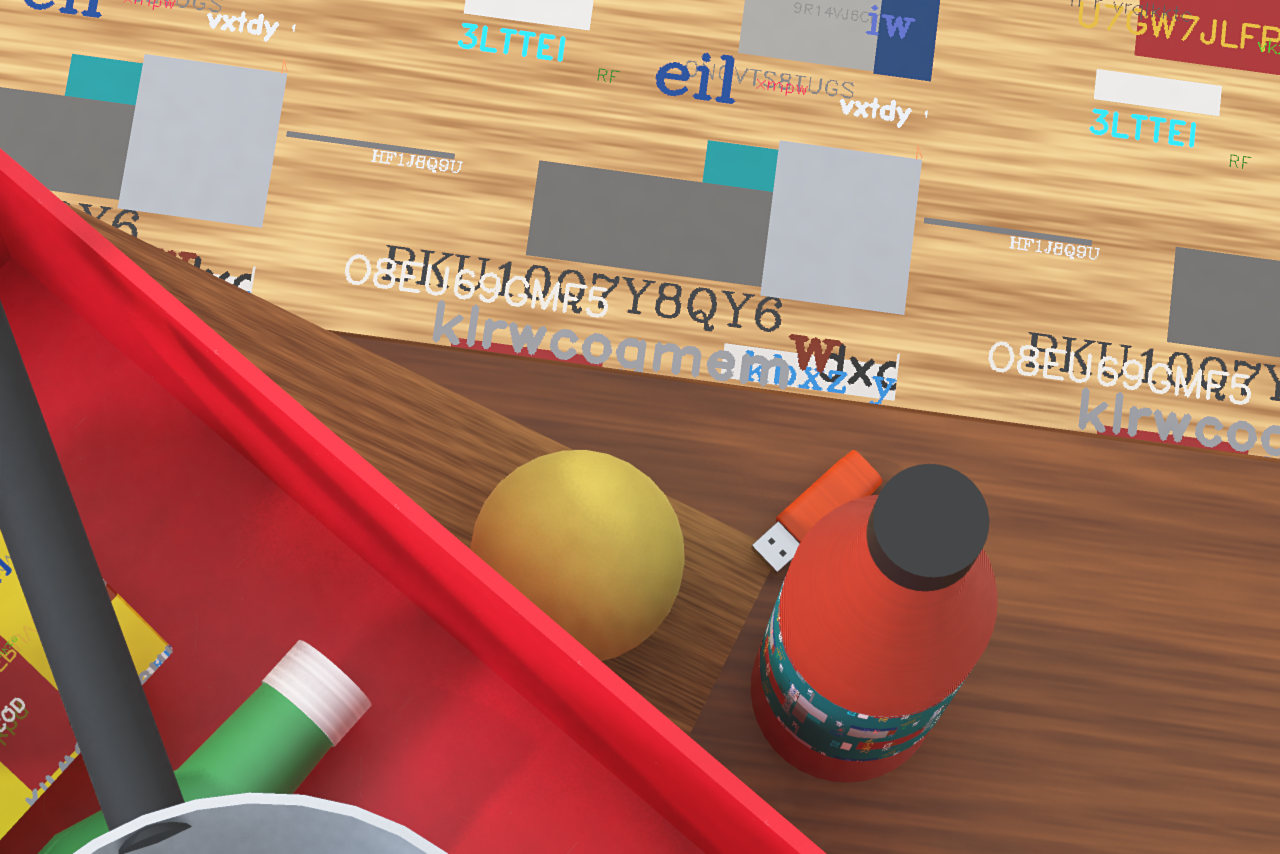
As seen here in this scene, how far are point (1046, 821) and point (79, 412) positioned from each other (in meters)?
0.335

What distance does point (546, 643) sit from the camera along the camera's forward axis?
1.039 m

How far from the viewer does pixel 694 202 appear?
6.049 feet

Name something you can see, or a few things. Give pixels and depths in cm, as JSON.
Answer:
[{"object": "plug", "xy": [813, 506], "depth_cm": 115.8}]

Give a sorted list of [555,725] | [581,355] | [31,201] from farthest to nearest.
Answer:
[581,355] > [555,725] > [31,201]

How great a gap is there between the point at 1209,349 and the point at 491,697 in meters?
0.779

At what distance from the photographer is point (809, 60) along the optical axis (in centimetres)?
186.6

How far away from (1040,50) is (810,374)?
0.701 feet

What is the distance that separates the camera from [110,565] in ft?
3.771

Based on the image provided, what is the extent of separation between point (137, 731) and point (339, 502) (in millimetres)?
134

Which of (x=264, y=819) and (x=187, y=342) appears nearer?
(x=264, y=819)

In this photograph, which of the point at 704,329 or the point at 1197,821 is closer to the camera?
the point at 1197,821

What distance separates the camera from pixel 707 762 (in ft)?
3.356

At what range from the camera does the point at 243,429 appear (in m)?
1.119

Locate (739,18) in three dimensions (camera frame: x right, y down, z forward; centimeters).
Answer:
(5.1, -21.1, 187.0)

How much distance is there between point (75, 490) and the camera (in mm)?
1155

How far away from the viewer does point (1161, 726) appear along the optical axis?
3.785 feet

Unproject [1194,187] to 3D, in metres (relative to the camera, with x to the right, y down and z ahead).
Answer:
(0.285, -0.123, 1.857)
